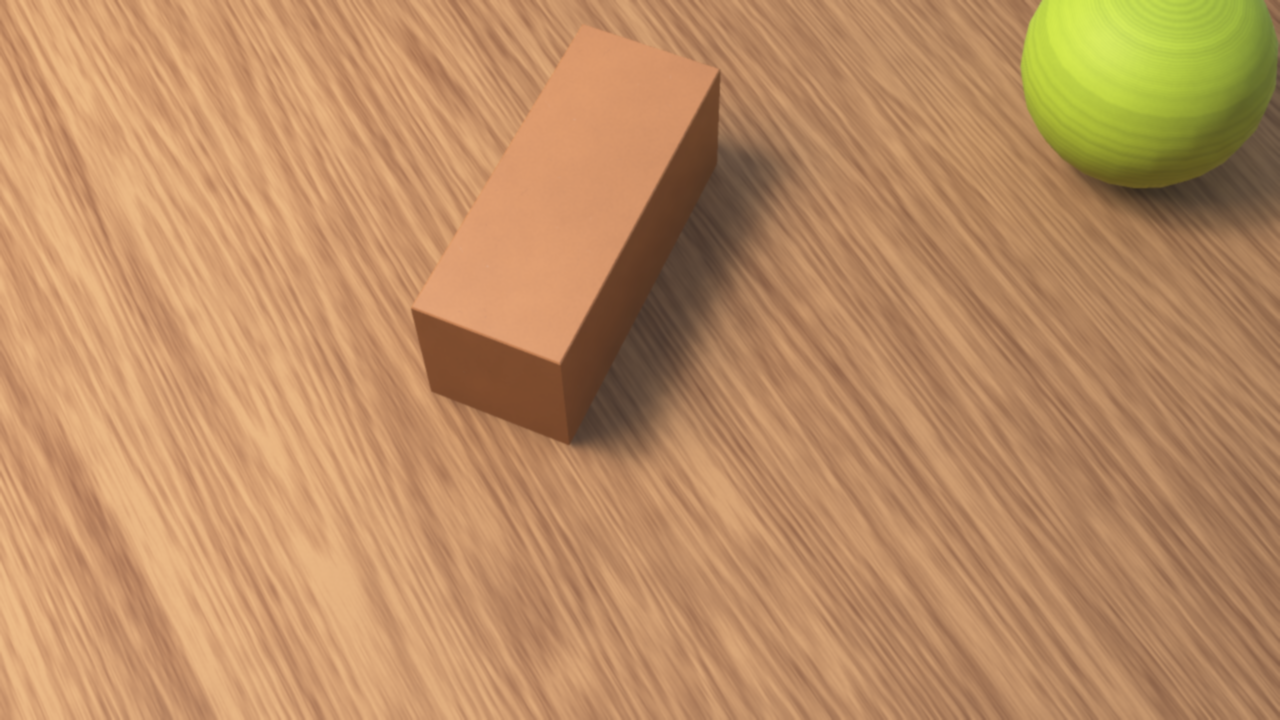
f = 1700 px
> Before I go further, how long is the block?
About 11.6 centimetres
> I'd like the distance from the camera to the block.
About 46.1 centimetres
